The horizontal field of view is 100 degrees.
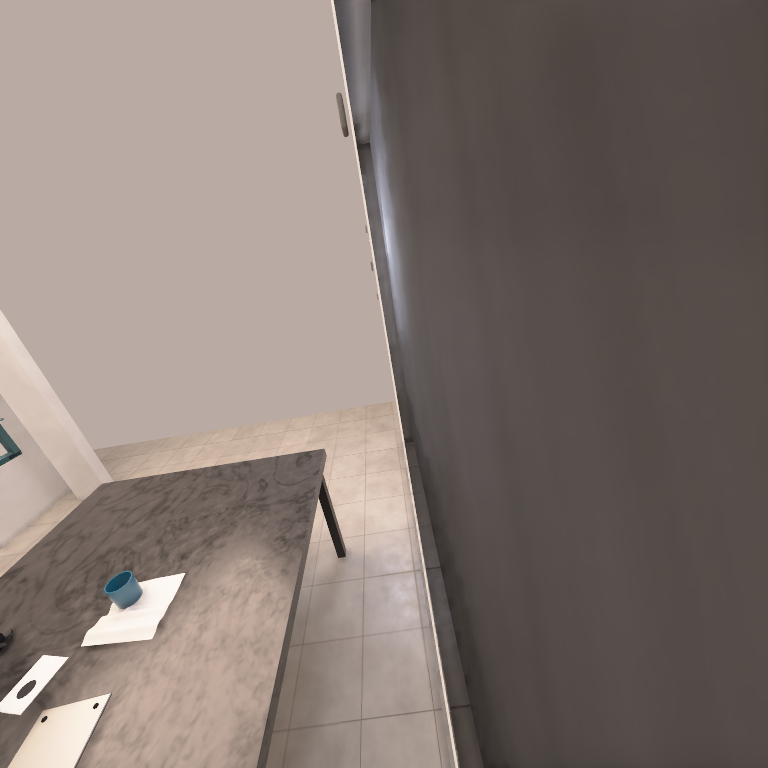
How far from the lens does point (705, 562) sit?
0.115m

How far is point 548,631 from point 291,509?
1281 mm

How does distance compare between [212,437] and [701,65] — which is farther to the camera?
[212,437]

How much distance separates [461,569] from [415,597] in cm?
108.3

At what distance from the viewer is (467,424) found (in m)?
0.481

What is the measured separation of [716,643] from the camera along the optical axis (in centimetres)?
11.6

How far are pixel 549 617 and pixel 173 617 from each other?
4.125 feet

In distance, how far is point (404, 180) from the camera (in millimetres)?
733

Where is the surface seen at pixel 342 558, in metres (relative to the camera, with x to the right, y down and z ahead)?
(-0.259, 1.087, 1.999)

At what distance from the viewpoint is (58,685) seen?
91.5 centimetres

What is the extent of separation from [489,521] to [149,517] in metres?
1.678

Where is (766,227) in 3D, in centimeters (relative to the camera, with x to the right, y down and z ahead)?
(9.7, -4.0, 8.2)

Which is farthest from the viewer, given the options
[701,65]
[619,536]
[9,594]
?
[9,594]

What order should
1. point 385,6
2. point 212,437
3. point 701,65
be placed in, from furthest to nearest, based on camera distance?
point 212,437, point 385,6, point 701,65

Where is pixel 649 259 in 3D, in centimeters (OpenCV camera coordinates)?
(9.7, -4.6, 11.8)

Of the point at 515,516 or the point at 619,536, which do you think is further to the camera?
the point at 515,516

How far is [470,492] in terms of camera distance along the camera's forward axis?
0.545 metres

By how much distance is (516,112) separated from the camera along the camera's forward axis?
0.194 meters

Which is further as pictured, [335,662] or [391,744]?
[335,662]

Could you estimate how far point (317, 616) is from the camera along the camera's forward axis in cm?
171.0

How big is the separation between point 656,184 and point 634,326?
50 mm

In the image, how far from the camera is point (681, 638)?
0.132 m

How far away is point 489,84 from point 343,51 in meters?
1.161
